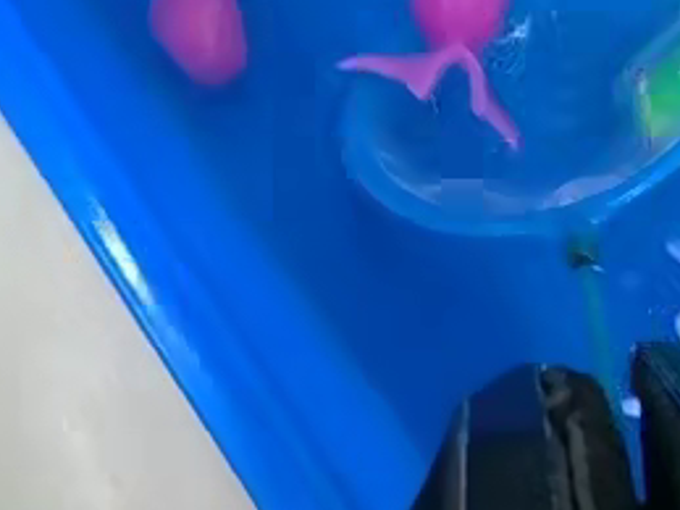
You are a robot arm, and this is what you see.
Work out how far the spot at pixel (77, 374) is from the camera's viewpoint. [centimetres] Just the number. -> 23.2
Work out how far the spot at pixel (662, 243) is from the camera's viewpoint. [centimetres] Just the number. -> 17.9
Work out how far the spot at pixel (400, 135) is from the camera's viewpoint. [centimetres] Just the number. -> 19.6
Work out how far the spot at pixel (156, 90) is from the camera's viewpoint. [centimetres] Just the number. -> 21.5
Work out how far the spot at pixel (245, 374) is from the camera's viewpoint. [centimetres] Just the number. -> 12.6
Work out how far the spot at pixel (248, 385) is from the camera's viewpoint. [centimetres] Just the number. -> 12.6
